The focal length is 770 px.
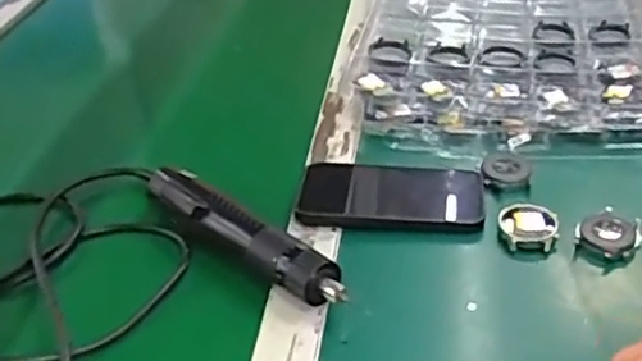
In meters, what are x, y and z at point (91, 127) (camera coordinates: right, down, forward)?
(-0.362, -0.085, 1.301)

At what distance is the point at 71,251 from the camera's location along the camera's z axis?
2.011ft

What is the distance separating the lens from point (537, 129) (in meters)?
0.667

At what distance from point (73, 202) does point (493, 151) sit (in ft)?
1.166

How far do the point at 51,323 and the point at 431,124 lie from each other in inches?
13.69

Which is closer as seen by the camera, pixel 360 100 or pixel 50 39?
pixel 360 100

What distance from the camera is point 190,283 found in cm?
56.4

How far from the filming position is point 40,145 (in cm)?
128.0

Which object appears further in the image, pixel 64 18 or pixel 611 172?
pixel 64 18

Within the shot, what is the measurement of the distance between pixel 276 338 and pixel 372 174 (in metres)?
0.184

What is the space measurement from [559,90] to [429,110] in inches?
5.02

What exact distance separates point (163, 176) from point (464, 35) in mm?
365

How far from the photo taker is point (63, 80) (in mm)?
1275

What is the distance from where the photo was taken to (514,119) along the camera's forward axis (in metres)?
0.676

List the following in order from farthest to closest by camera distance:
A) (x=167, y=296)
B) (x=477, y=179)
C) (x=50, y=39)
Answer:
(x=50, y=39) → (x=477, y=179) → (x=167, y=296)

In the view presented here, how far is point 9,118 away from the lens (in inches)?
49.45

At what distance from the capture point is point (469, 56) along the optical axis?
783 mm

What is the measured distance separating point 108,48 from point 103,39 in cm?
1.6

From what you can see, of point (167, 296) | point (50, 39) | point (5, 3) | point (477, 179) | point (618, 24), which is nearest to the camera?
point (167, 296)

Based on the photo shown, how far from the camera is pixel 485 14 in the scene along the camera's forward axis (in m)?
0.860

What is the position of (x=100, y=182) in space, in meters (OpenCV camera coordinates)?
(-0.181, 0.002, 0.675)

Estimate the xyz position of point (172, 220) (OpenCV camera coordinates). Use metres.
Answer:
(-0.114, 0.032, 0.624)

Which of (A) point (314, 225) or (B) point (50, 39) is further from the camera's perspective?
(B) point (50, 39)
